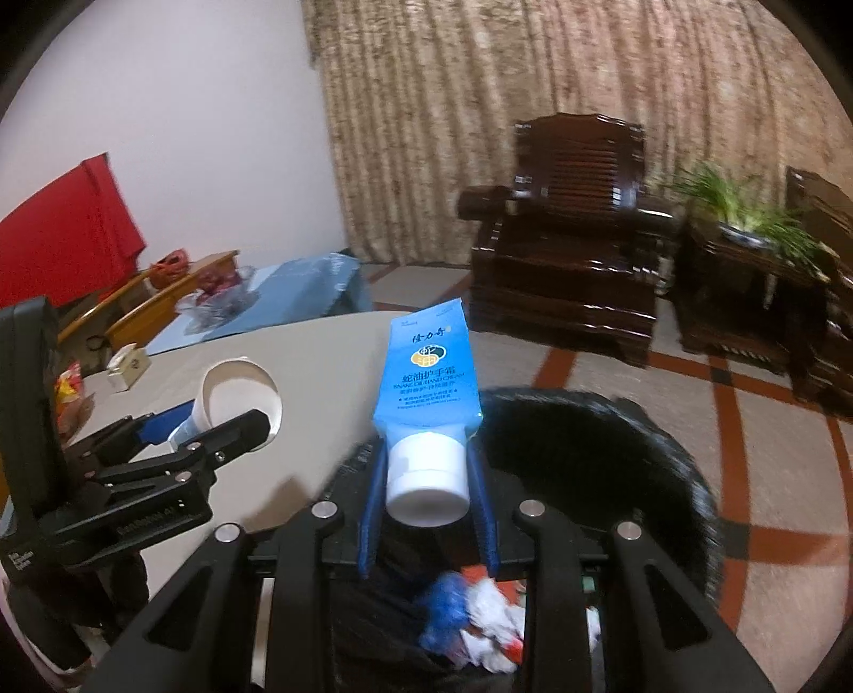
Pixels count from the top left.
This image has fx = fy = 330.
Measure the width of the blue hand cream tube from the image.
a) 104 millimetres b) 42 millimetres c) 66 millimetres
b
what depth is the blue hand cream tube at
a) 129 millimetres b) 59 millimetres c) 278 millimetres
a
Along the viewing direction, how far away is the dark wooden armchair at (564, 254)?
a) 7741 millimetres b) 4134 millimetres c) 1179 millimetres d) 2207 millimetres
c
